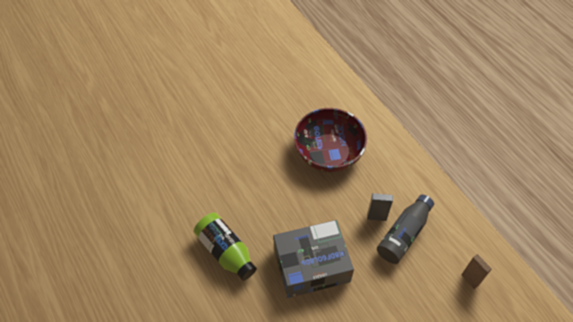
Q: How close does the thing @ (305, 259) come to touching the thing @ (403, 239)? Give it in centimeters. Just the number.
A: 5.4
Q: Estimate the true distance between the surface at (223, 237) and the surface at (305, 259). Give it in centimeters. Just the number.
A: 13.6
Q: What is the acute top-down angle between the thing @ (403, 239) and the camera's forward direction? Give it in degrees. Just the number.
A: 37
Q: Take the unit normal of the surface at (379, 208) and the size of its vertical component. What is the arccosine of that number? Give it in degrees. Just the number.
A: 90
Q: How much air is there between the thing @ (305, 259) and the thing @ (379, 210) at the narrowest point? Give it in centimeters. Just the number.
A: 6.3
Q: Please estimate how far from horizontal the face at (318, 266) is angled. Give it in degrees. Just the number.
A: 0
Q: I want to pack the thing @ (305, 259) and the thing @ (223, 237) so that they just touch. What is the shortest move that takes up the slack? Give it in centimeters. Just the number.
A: 3.6
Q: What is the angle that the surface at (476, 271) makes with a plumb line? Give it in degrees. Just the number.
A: 0
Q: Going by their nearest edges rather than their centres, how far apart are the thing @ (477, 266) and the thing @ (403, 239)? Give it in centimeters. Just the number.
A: 8.9
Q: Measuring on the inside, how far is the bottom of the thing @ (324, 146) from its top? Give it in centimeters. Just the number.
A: 4.4
